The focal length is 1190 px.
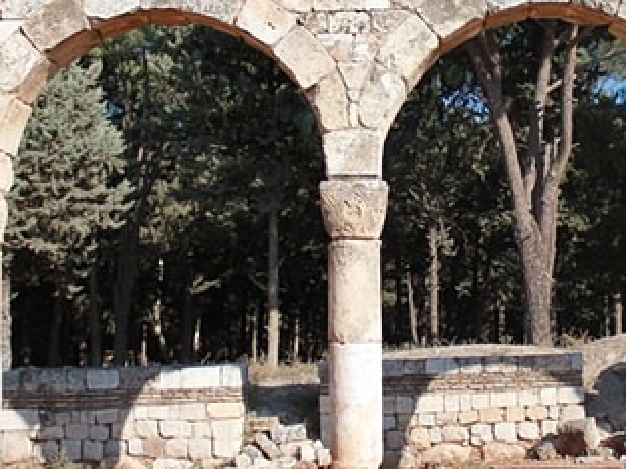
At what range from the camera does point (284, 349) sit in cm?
4184

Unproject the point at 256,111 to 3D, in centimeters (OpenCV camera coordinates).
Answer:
(-131, -289, 2808)

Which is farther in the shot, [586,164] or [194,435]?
[586,164]

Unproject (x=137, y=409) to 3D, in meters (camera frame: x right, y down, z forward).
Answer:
(-2.19, 2.20, 15.23)

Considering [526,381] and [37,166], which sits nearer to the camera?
[526,381]

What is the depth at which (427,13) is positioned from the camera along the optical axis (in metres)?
12.2

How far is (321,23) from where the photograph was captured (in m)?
12.4

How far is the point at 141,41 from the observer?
32.3 m

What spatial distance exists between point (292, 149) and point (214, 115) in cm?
205

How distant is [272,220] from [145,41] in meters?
7.45

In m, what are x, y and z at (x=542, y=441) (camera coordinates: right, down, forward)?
(3.04, 2.74, 15.72)

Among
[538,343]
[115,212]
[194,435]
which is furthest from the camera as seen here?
[115,212]

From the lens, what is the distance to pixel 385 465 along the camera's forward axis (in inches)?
608

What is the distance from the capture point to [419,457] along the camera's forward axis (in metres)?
15.7

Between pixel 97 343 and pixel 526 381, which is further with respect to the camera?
pixel 97 343

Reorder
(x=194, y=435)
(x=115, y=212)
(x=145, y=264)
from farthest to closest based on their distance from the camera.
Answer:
(x=145, y=264), (x=115, y=212), (x=194, y=435)

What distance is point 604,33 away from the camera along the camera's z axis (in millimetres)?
27941

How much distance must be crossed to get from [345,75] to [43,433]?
251 inches

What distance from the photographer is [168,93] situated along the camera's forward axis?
30891 mm

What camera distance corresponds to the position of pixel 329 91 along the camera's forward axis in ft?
40.2

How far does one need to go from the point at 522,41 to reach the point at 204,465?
15046mm

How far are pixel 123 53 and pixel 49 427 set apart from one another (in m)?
19.1

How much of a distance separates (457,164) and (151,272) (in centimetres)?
974
